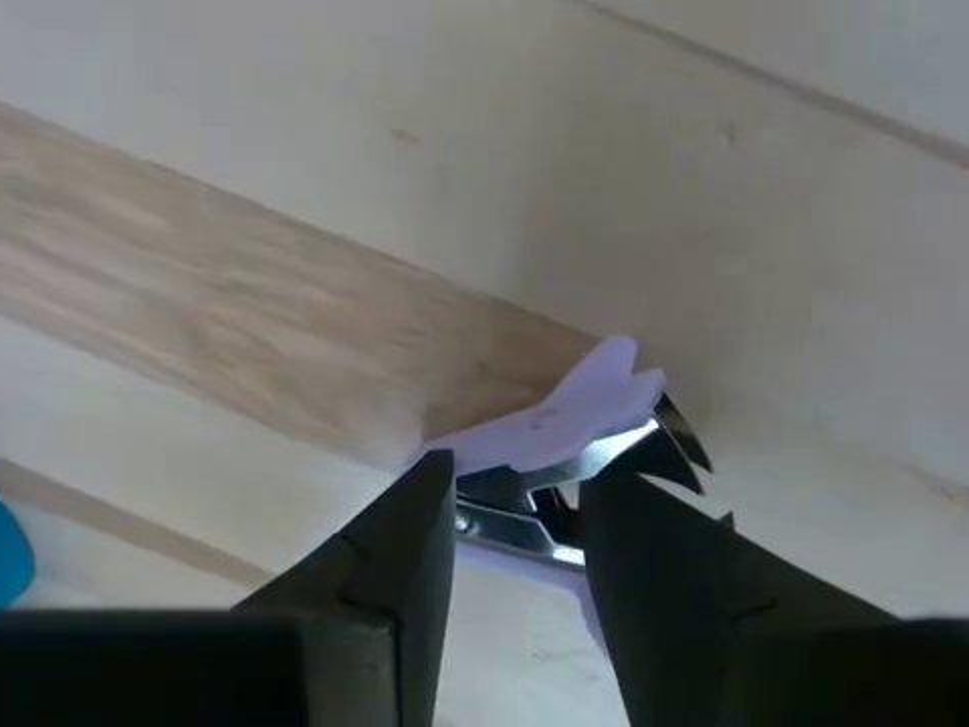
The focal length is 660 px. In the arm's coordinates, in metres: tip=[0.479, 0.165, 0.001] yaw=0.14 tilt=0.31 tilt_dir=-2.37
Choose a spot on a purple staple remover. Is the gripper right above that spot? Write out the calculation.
Purple staple remover: at (606, 417)
Spot straight below the gripper: (519, 477)
Error right in the image ≈ 0.013 m
Error up in the image ≈ 0.011 m
Image right, in the arm's axes = (cos(yaw), sin(yaw)) = (cos(0.14), sin(0.14)) = (0.990, 0.140)
Image up, in the arm's axes = (-sin(yaw), cos(yaw)) = (-0.140, 0.990)
Move = error right × image right + error up × image up = 0.013 × (0.990, 0.140) + 0.011 × (-0.140, 0.990) = (0.011, 0.013) m
New position = tip + move = (0.479, 0.165) + (0.011, 0.013) = (0.490, 0.178) m
Distance to move = √(0.011² + 0.013²) = 0.017 m
Lined up (within 0.02 m)? 0.017 < 0.02, so yes
